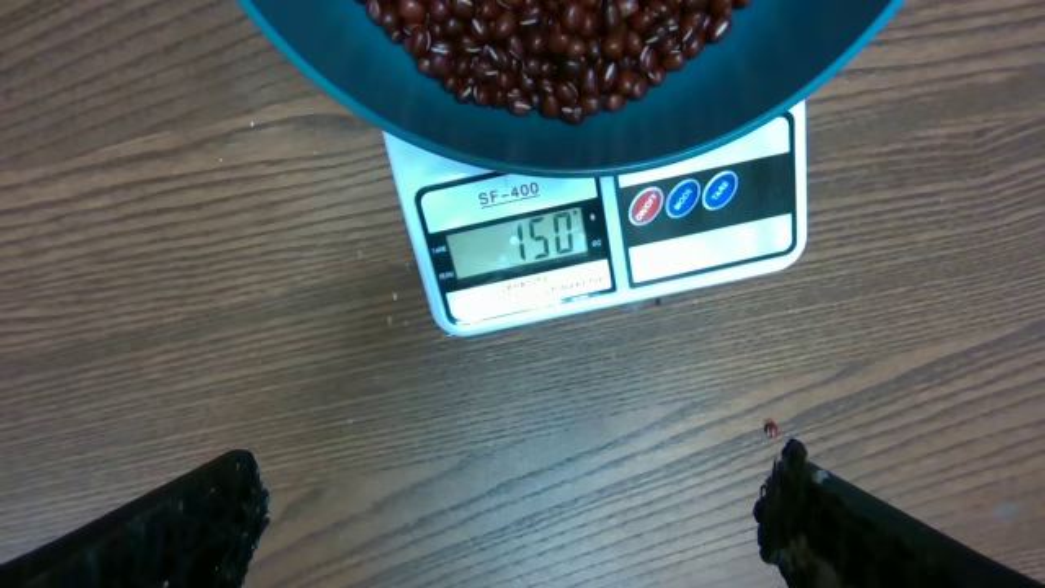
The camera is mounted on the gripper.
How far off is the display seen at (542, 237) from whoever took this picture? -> Maybe 20 centimetres.
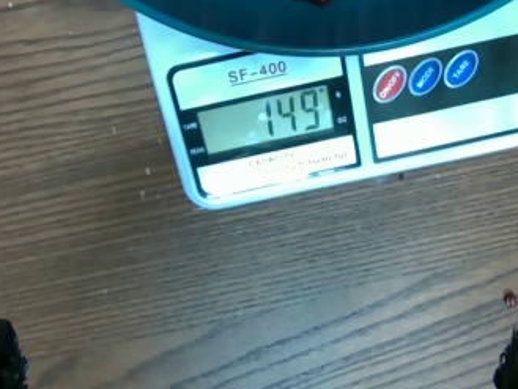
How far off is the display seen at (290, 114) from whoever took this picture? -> Maybe 20 centimetres.
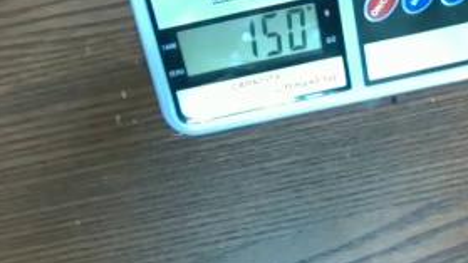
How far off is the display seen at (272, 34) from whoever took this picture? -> Maybe 20 centimetres.
